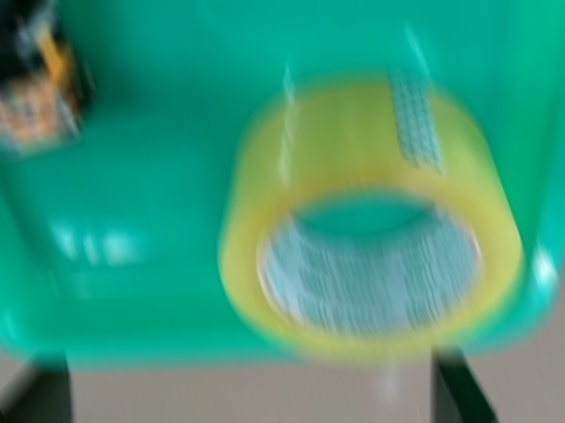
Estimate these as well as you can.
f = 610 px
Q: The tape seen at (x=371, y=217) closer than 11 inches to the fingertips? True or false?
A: True.
